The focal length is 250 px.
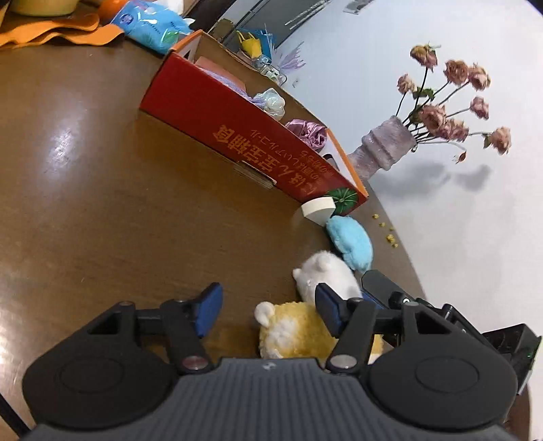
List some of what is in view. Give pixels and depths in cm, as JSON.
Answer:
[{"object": "white wedge", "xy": [317, 210], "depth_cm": 32.3}, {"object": "worktop", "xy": [101, 204], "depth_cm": 13.6}, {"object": "blue plush", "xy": [351, 242], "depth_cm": 31.8}, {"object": "red box", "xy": [217, 112], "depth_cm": 22.7}]

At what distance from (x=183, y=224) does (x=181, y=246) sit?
0.065 feet

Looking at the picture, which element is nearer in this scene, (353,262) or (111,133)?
(111,133)

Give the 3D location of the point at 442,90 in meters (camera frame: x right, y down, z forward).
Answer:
(0.729, -0.578, 0.778)

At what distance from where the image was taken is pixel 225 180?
0.248 m

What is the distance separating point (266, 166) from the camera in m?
0.289

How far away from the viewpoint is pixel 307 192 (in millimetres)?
330

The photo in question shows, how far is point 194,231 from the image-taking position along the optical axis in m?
0.183

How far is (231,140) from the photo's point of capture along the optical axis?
0.837 feet

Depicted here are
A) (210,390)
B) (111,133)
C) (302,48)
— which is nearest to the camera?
(210,390)

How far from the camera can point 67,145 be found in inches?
5.18

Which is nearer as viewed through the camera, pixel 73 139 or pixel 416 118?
pixel 73 139

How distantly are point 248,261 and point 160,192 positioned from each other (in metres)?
0.089

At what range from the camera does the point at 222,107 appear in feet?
0.733

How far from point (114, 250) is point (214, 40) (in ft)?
1.251

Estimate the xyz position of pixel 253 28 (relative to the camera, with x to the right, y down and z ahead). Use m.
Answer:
(-0.191, -2.214, 2.188)

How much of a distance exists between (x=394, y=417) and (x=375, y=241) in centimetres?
53.0

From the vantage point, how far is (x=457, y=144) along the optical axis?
686mm
